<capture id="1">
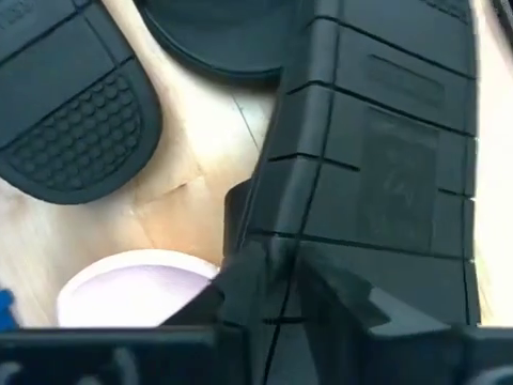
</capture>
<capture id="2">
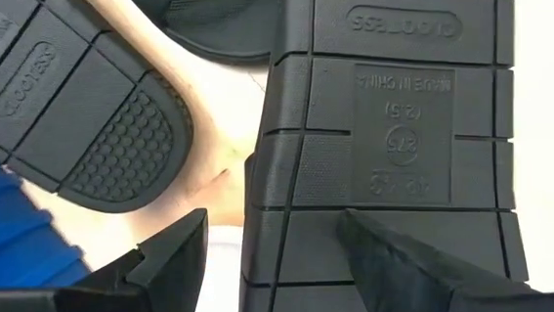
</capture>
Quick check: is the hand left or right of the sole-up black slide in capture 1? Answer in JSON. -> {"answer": "right"}
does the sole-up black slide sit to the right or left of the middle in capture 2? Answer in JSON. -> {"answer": "left"}
